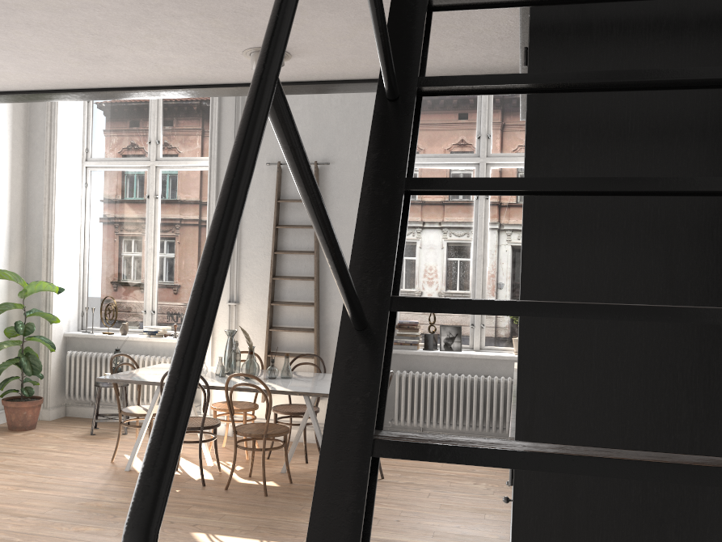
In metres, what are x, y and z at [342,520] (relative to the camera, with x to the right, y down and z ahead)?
(-0.03, 0.36, 1.03)

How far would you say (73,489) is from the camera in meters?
5.34

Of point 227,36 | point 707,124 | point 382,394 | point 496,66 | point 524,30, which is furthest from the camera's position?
point 496,66

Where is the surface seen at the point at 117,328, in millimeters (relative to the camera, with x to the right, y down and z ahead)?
(-2783, 652, 8162)

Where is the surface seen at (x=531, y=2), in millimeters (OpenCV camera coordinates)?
(364, -572, 1548)

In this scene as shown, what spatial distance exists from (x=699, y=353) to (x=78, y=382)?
7406 millimetres

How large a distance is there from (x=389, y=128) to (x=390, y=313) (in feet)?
1.19

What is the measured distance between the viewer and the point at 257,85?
0.70 metres

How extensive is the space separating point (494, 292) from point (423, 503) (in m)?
2.64

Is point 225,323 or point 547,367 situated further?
point 225,323

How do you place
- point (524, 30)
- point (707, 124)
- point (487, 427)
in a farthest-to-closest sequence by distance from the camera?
1. point (487, 427)
2. point (524, 30)
3. point (707, 124)

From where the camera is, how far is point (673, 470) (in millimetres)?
989

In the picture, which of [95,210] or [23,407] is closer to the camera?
[23,407]

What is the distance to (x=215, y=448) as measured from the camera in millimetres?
5874

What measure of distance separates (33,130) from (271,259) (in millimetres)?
3136

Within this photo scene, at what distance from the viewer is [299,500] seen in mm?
5250

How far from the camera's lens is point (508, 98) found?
7256 mm

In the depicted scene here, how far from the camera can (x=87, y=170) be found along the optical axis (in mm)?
8259

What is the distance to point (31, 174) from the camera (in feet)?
25.8

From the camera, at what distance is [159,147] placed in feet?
26.5

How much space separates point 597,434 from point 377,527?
3.43 meters

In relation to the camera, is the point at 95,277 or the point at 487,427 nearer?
the point at 487,427

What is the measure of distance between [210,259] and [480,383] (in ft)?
21.2
